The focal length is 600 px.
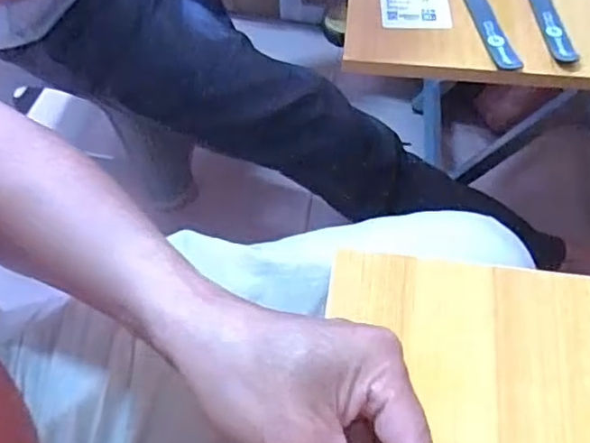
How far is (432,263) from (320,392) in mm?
141

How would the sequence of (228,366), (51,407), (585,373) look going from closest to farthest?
1. (228,366)
2. (585,373)
3. (51,407)

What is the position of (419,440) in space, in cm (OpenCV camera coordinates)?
(5.3, 9.1, 26.0)

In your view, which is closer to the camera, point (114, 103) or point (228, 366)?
point (228, 366)

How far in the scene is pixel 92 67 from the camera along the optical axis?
0.70m

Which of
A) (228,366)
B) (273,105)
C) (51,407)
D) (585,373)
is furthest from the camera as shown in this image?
(273,105)

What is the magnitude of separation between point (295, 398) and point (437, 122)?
932 mm

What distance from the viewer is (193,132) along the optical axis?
0.74 meters

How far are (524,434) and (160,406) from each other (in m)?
0.21

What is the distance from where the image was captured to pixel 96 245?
1.002 feet

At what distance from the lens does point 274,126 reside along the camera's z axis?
29.17 inches

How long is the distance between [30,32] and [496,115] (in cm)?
74.7

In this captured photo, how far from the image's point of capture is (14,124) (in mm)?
362

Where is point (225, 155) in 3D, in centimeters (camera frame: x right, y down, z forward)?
(-8.7, -8.6, 77.4)

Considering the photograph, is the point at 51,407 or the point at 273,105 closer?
the point at 51,407

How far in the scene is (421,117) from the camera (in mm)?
1111

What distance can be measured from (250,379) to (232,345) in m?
0.02

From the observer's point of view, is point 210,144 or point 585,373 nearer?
point 585,373

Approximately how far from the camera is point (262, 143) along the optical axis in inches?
29.71

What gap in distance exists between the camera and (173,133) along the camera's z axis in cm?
74.8

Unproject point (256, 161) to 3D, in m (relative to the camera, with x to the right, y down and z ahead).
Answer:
(-0.048, -0.080, 0.792)

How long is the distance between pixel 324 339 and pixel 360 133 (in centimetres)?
53.8

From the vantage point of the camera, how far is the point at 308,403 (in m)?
0.26
